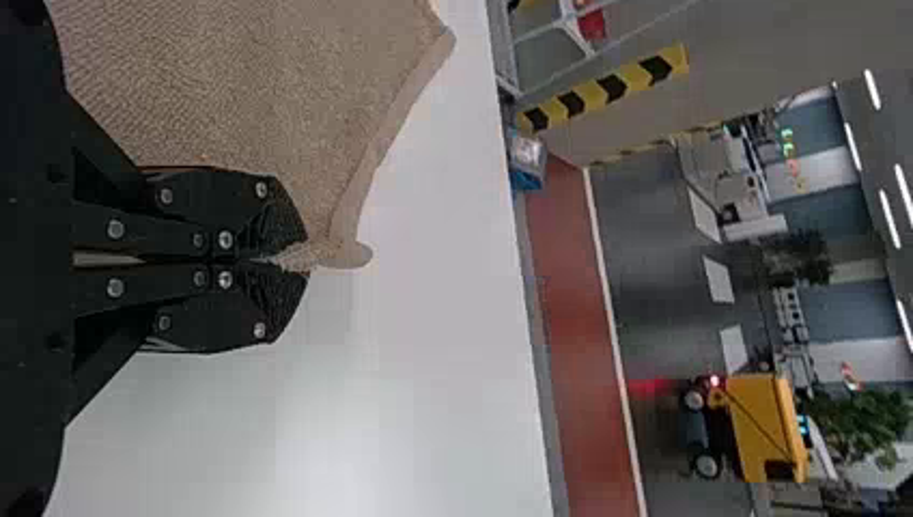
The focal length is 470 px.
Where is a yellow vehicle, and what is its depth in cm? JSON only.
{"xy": [743, 403], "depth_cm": 349.9}
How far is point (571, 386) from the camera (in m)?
2.37
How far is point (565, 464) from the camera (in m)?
2.16
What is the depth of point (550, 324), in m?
2.33
